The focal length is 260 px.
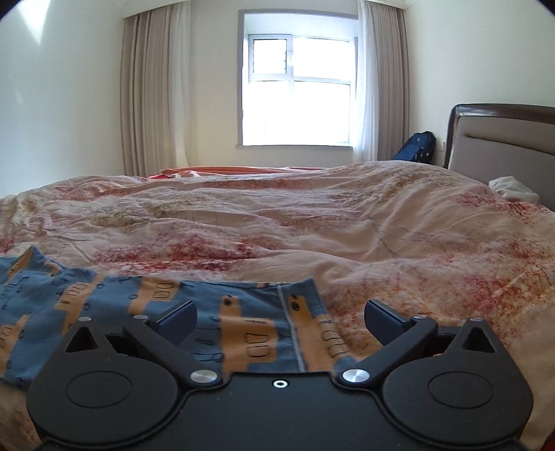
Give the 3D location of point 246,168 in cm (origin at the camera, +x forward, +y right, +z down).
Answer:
(141.4, -19.2, -39.5)

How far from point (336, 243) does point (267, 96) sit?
3.25 meters

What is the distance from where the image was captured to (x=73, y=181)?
662 millimetres

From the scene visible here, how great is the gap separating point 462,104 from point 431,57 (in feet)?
2.76

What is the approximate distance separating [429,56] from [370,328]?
2715 mm

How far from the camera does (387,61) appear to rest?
2128mm

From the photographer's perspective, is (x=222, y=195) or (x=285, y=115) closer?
(x=222, y=195)

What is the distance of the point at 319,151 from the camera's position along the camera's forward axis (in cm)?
264.6

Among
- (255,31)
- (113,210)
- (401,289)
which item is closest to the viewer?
(401,289)

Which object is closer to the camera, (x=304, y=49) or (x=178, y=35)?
(x=178, y=35)

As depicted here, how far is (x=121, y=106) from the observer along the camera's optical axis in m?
2.23

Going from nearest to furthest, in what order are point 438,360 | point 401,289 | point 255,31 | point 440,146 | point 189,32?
point 438,360 → point 401,289 → point 440,146 → point 189,32 → point 255,31

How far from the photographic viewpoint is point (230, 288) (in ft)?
0.78

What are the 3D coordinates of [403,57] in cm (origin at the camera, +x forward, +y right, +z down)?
(209.4, 134.9, -199.2)

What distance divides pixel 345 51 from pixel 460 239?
3646mm

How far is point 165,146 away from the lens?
2429 millimetres

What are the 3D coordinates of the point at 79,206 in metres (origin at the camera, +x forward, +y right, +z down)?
(0.531, -0.531, -0.085)

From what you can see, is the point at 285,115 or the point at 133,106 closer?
the point at 133,106

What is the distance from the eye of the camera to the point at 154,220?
1.353 ft

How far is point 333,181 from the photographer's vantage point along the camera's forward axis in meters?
0.58

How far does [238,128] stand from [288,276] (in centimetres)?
262.5

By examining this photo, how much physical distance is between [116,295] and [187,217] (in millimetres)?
241

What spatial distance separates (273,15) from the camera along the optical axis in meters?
2.13
